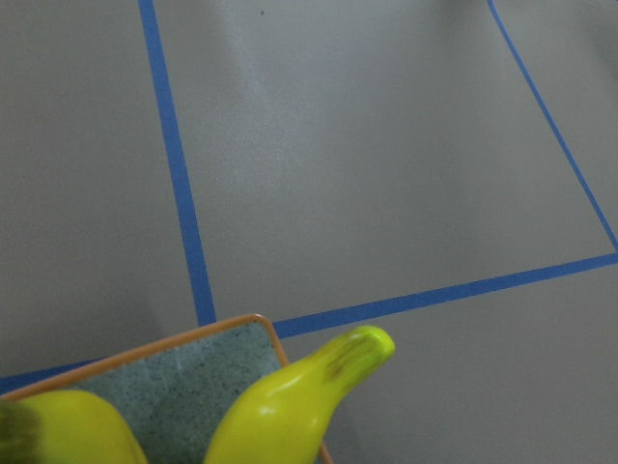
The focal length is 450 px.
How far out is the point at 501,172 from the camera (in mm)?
402

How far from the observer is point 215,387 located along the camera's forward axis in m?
0.176

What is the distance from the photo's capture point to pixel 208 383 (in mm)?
176

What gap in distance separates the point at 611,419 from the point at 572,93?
14.23 inches

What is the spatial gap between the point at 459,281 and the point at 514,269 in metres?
0.062

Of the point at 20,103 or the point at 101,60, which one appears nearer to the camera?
the point at 20,103

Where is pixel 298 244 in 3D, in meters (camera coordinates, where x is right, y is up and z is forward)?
(-0.006, -0.006, 0.284)

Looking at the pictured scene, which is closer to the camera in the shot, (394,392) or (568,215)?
(394,392)

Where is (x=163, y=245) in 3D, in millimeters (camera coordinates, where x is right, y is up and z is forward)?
(-81, -6, 248)

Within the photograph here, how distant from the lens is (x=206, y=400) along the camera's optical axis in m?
0.174

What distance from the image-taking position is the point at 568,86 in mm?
521

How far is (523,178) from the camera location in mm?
412

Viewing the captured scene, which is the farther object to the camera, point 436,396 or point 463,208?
point 463,208

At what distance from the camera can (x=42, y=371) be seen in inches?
7.94

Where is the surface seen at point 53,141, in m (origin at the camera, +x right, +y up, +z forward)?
(-0.141, 0.051, 0.246)

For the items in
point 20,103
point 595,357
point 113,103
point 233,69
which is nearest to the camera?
point 20,103

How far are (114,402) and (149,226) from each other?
0.111 meters

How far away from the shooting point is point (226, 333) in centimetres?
18.0

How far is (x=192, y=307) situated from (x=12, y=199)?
0.106m

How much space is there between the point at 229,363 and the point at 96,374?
0.159 feet

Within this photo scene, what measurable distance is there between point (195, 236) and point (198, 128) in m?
0.076

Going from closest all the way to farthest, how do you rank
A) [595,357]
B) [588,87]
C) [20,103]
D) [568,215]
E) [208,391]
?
[208,391], [20,103], [595,357], [568,215], [588,87]

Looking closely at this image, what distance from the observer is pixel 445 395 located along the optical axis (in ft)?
0.932
